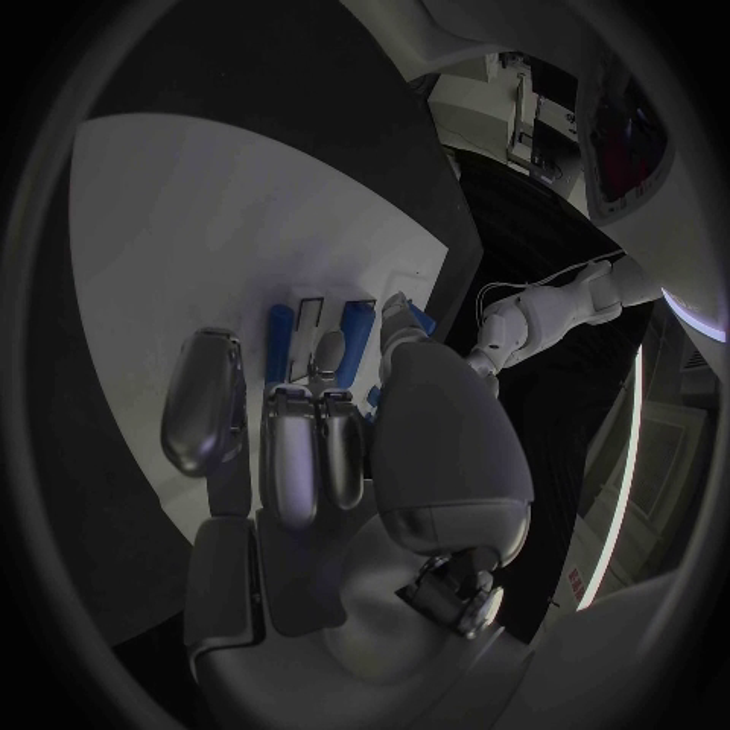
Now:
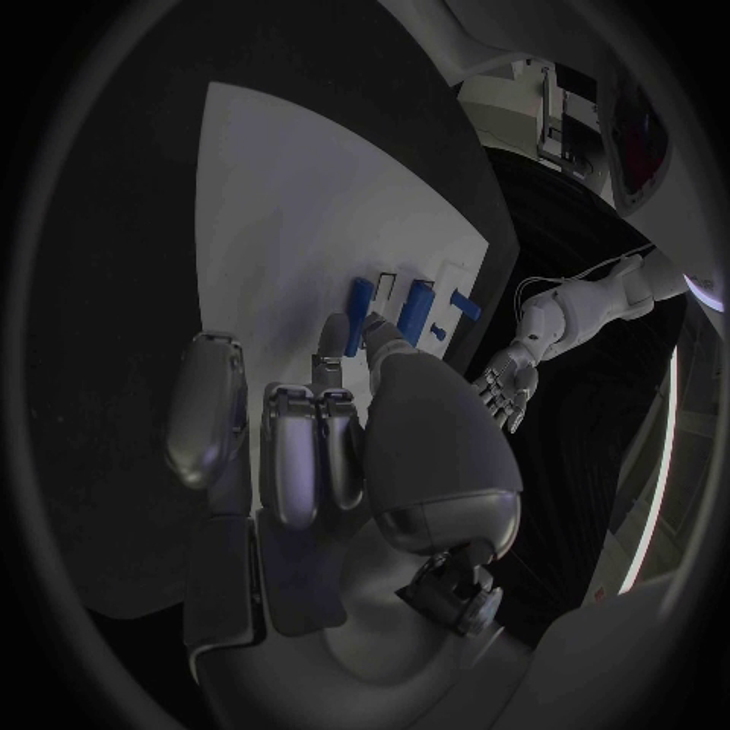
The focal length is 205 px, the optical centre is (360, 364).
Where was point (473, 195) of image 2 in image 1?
[430, 198]
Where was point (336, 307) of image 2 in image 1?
[253, 342]
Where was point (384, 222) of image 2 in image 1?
[307, 238]
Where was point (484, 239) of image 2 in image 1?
[443, 244]
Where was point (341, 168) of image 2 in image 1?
[243, 179]
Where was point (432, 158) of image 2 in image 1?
[375, 157]
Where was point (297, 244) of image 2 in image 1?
[192, 281]
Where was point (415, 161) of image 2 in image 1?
[351, 161]
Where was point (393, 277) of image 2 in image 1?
[319, 302]
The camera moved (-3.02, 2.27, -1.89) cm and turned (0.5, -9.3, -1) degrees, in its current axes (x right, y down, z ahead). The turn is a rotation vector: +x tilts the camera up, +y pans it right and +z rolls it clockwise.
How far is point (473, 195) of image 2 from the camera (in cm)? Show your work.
In image 1: (430, 198)
Lens distortion: too large to triangulate
Depth by eye ≈ 20.6 cm
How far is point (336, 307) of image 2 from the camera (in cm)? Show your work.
In image 1: (253, 342)
Lens distortion: too large to triangulate
Depth by eye ≈ 14.9 cm
